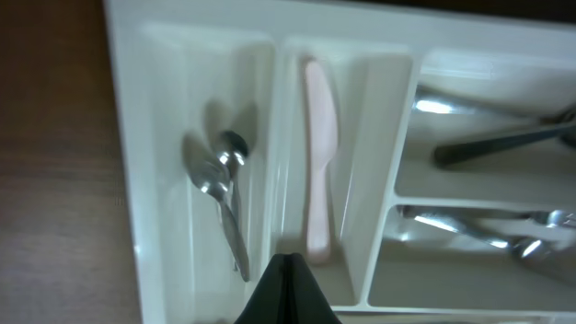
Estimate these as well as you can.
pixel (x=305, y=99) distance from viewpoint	23cm
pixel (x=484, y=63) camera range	21cm
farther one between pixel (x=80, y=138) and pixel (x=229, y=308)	pixel (x=229, y=308)
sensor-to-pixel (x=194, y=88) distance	22cm
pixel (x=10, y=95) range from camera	22cm
